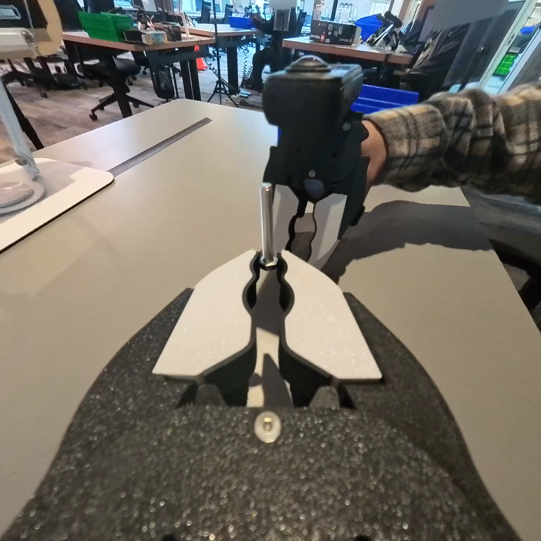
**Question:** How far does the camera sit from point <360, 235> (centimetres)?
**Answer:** 31.6 cm

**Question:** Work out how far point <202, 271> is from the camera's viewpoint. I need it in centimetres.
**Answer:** 25.0 cm

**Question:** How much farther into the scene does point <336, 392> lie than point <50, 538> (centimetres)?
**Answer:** 2.6 cm

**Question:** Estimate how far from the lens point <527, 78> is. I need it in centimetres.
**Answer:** 270.8 cm

